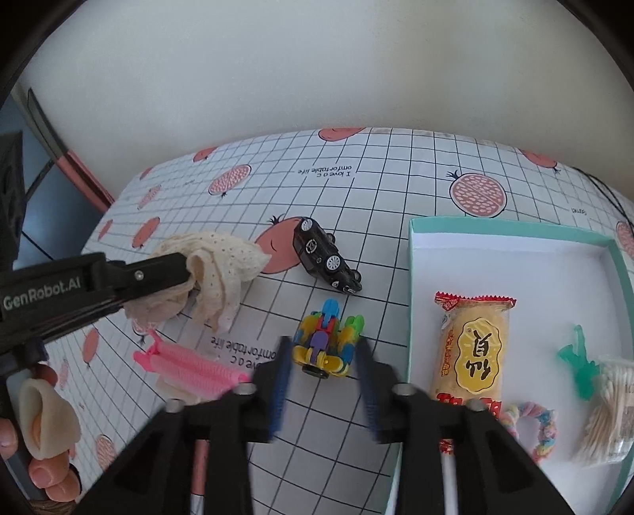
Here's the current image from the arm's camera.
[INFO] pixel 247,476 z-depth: 1.7 inches
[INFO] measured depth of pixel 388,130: 11.0 inches
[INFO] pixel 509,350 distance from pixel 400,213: 5.9 inches
